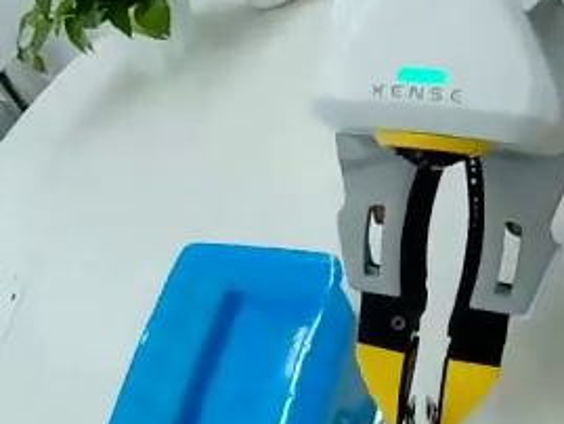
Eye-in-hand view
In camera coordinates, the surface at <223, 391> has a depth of 0.278 m.
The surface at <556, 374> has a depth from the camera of 0.198 m.
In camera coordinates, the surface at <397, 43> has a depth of 0.084 m.
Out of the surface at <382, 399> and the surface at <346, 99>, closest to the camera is the surface at <346, 99>.
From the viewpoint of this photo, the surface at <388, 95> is 0.085 m away.
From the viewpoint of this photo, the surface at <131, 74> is 0.772 m away.
